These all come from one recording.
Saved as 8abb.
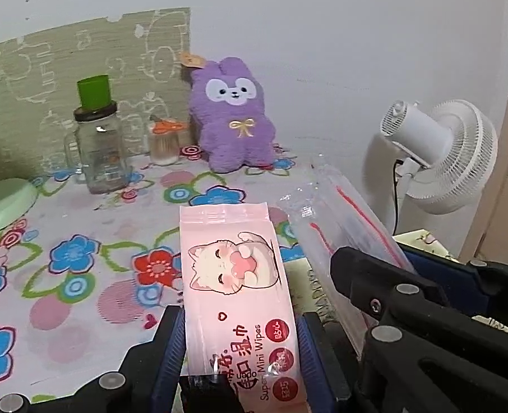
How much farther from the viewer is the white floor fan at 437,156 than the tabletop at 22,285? Around 34.9cm, I think.
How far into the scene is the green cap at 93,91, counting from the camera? I'd say 45.9cm.
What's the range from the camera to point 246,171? The camera is 58.7cm from point 246,171.
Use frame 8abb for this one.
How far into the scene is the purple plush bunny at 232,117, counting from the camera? Roughly 56.8cm.
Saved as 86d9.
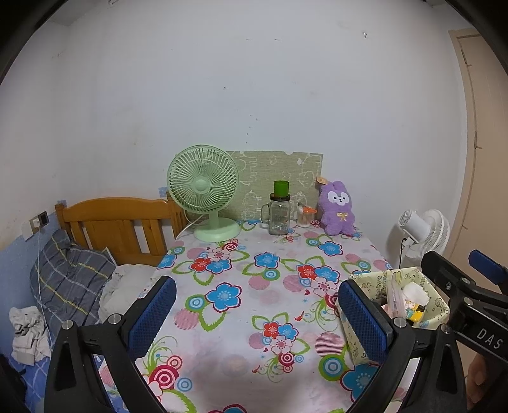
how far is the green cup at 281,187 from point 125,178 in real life Somewhere around 69.0cm.
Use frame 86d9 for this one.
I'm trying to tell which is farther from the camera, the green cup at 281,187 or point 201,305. The green cup at 281,187 is further.
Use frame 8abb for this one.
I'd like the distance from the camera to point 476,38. Approximately 79.2cm.
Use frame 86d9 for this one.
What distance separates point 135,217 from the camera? Maybe 77.5cm.
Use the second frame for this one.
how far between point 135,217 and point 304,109 It's about 85.5cm.
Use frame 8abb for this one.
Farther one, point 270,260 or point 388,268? The more distant is point 270,260.
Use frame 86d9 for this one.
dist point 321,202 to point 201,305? About 55.9cm, straight-line.
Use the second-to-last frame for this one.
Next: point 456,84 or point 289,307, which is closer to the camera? Point 289,307 is in front.
